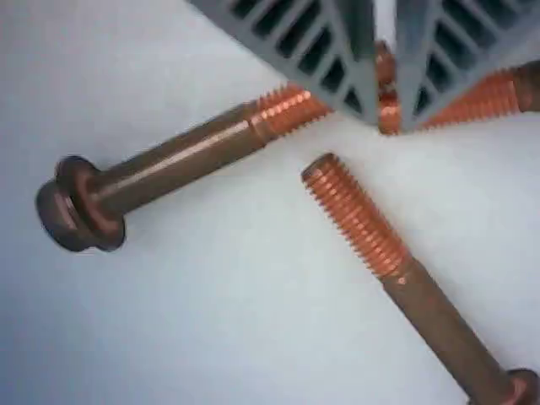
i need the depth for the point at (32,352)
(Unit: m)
That's 0.149 m.
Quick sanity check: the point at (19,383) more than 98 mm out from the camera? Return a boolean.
true
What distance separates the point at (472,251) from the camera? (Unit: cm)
Depth: 13.4 cm.
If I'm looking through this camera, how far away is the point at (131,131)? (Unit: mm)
Looks like 146 mm.
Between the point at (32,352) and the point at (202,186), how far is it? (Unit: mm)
Close to 93 mm.
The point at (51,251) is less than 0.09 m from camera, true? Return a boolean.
false
